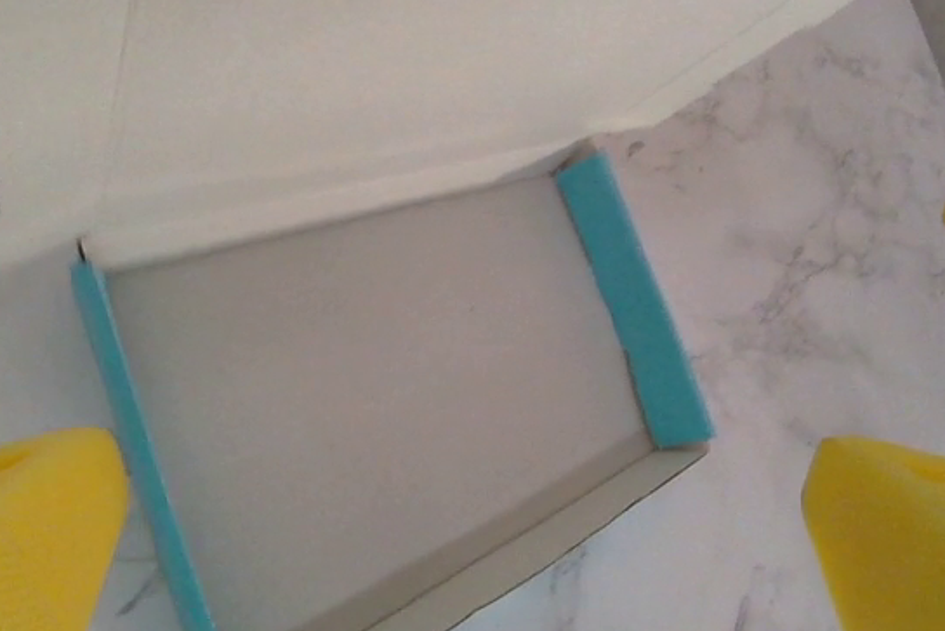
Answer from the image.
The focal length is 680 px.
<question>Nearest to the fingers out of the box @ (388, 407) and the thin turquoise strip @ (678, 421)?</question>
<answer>the box</answer>
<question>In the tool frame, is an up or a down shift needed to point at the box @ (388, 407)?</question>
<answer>down</answer>
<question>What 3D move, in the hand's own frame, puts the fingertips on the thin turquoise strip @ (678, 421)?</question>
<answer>8.9 cm right, then 12.7 cm down, then 14.7 cm forward</answer>
